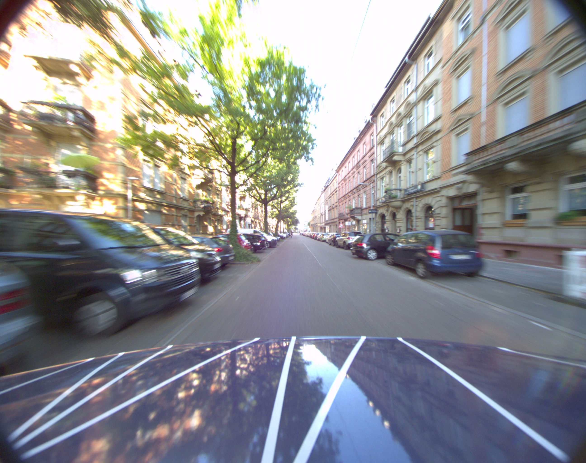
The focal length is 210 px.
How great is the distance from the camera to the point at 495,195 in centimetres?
954

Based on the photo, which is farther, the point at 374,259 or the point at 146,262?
the point at 374,259

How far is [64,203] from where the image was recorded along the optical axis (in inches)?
448

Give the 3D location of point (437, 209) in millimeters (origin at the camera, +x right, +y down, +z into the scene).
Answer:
(9607, -1647, 13820)

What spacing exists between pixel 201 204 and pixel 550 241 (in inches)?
986

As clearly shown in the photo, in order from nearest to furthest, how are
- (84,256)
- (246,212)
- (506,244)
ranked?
(84,256)
(506,244)
(246,212)

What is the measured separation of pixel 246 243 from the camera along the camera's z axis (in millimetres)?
13054

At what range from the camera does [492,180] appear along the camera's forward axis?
31.6 ft

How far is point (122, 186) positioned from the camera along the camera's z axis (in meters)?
12.2

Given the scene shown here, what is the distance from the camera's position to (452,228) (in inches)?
513

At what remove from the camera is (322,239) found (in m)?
33.4

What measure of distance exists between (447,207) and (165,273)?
15.4 metres

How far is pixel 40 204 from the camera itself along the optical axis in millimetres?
10877

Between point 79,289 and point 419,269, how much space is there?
27.3 ft

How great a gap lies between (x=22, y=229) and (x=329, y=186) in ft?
188

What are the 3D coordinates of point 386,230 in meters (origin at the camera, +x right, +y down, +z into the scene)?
(9.68, -0.31, 21.54)

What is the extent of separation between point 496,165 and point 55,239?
43.4 ft

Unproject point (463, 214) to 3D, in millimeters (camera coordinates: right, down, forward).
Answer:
(10716, -1245, 13037)

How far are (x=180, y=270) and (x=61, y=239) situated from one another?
1671mm

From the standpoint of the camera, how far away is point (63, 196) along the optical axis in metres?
11.0

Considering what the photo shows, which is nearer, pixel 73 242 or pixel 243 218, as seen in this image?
pixel 73 242

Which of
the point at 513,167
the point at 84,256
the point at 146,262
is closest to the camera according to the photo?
the point at 84,256
